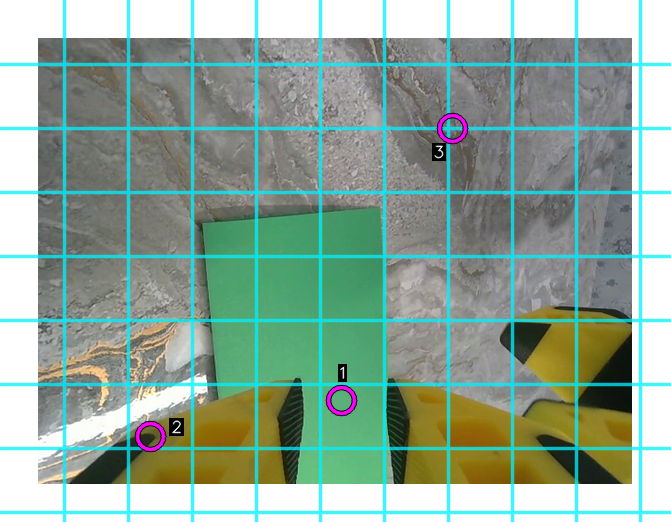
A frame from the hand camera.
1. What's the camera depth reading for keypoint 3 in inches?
8.6 inches.
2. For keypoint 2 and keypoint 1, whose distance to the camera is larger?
Keypoint 1.
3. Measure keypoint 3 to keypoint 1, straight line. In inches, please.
6.7 inches.
